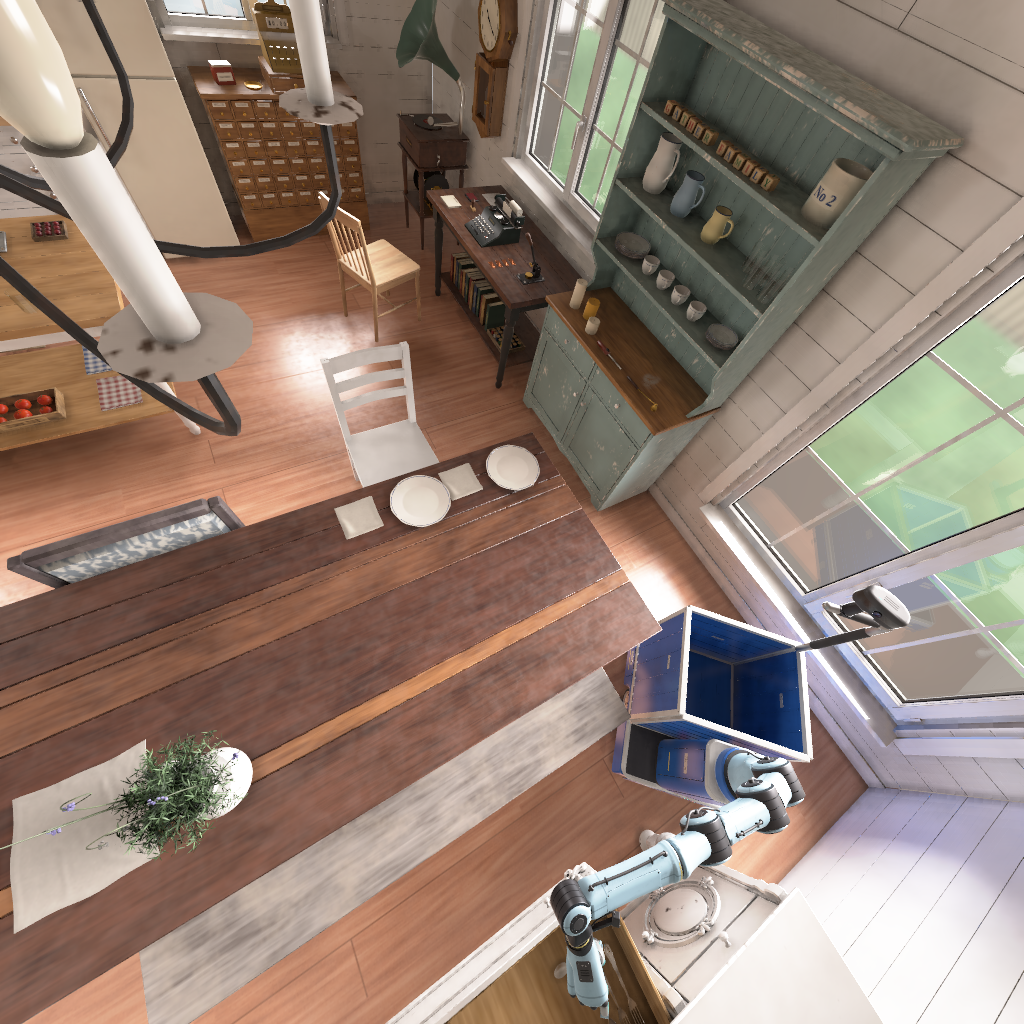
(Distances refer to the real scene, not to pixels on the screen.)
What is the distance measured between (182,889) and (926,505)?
183.85 inches

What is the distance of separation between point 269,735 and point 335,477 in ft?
5.50

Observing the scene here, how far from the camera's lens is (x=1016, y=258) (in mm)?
1245

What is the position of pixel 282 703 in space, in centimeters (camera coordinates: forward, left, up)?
(132.3, 73.5, -61.4)

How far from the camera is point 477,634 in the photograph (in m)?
1.53

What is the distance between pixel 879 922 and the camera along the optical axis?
1.56 m

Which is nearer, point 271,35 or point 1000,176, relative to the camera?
point 1000,176

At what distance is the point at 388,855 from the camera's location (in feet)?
4.75

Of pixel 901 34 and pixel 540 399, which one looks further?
pixel 540 399

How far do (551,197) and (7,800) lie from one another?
12.390ft

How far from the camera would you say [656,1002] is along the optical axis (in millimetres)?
1085

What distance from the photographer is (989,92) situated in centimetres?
117.2

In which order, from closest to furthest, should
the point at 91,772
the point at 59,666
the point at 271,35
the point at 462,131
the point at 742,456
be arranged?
the point at 91,772 → the point at 59,666 → the point at 742,456 → the point at 271,35 → the point at 462,131

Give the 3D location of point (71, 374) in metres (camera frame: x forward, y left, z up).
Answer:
(2.416, 2.578, 0.805)

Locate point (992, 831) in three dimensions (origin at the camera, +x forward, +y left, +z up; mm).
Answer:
(1650, -1920, -1277)

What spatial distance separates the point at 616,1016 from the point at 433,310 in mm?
4065

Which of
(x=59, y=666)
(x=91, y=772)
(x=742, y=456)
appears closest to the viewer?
(x=91, y=772)

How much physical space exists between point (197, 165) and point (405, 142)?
1552mm

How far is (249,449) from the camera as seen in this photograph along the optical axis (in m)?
2.62

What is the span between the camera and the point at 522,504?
1.83m

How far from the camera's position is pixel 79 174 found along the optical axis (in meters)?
0.15

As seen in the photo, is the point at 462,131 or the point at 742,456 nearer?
the point at 742,456

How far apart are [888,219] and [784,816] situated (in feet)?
6.52
